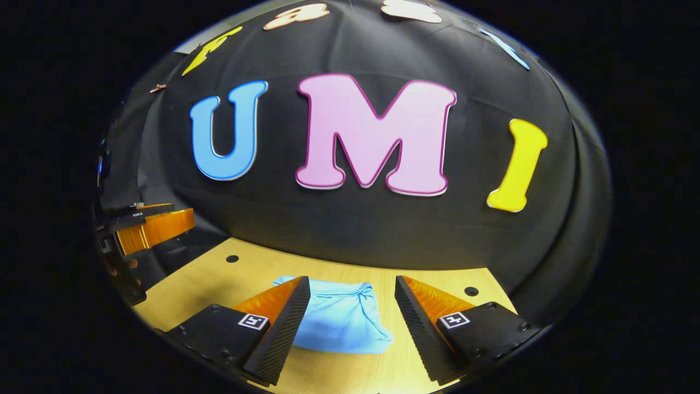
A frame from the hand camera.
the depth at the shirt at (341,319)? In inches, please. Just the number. 13.0
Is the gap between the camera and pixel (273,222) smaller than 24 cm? nope
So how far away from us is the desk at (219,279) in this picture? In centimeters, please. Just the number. 39.9
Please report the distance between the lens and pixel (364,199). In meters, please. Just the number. 0.427
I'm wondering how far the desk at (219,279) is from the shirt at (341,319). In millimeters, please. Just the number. 417
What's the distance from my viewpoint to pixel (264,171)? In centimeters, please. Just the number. 41.7
